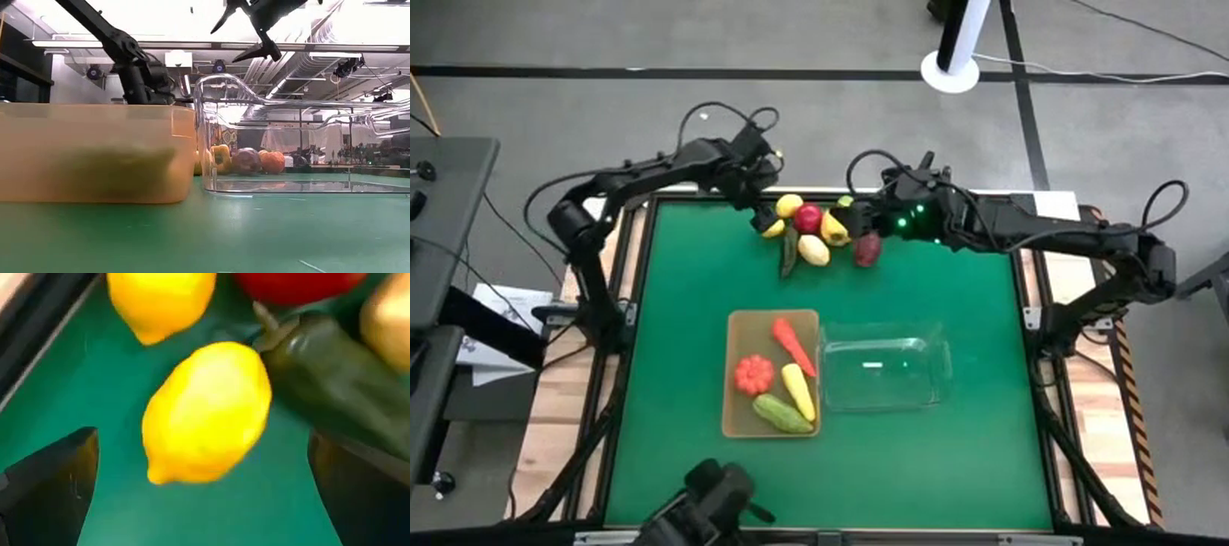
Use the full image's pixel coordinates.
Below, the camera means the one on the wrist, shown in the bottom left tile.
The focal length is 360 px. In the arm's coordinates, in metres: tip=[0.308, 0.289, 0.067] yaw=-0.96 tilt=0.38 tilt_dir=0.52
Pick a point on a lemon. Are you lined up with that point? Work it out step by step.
Lemon: at (205, 411)
Where the gripper would land: (199, 434)
Gap right in the picture ~ 0.002 m
Gap up in the picture ~ 0.008 m
Picture right, in the arm's axes = (cos(yaw), sin(yaw)) = (cos(-0.96), sin(-0.96)) = (0.574, -0.819)
Picture up, in the arm's axes = (-sin(yaw), cos(yaw)) = (0.819, 0.574)
Move = gap right * picture right + gap up * picture up = 0.002 * (0.574, -0.819) + 0.008 * (0.819, 0.574) = (0.008, 0.003) m
New position = tip + move = (0.308, 0.289) + (0.008, 0.003) = (0.316, 0.292) m
Length of the move = sqrt(0.008**2 + 0.003**2) = 0.009 m
Lined up (within 0.02 m)? 0.009 < 0.02, so yes
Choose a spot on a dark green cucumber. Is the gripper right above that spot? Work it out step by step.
Dark green cucumber: at (349, 386)
Where the gripper would land: (199, 434)
Gap right in the picture ~ 0.068 m
Gap up in the picture ~ 0.018 m
Picture right, in the arm's axes = (cos(yaw), sin(yaw)) = (cos(-0.96), sin(-0.96)) = (0.574, -0.819)
Picture up, in the arm's axes = (-sin(yaw), cos(yaw)) = (0.819, 0.574)
Move = gap right * picture right + gap up * picture up = 0.068 * (0.574, -0.819) + 0.018 * (0.819, 0.574) = (0.054, -0.045) m
New position = tip + move = (0.308, 0.289) + (0.054, -0.045) = (0.362, 0.244) m
Length of the move = sqrt(0.054**2 + (-0.045)**2) = 0.070 m
Lined up (within 0.02 m)? 0.070 >= 0.02, so no
